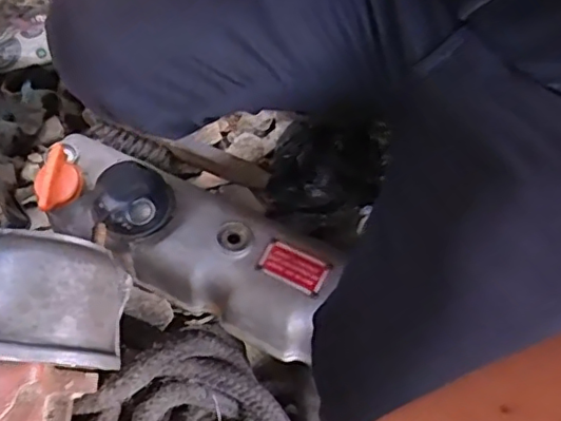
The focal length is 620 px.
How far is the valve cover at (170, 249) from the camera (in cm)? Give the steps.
Opposite edges: (36, 174), (319, 308)
Real size ≈ 33.5 cm
Size in the image = √((319 - 36)² + (308 - 174)²) = 313 px
Depth = focal length × real size / size in the image = 620 × 33.5 / 313 = 66.4 cm
